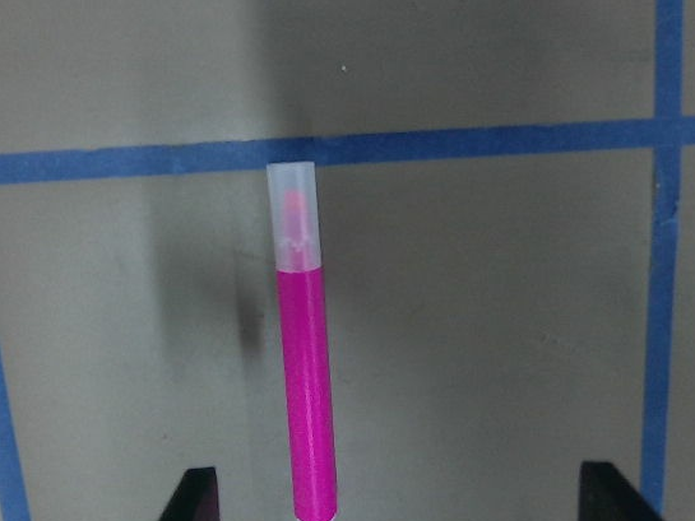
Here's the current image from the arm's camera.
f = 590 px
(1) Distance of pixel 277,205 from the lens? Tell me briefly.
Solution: Estimated at 18.3 cm.
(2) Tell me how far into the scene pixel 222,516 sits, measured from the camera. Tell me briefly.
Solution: It's roughly 21.9 cm from the lens.
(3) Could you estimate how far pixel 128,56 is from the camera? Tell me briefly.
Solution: Approximately 18.5 cm.
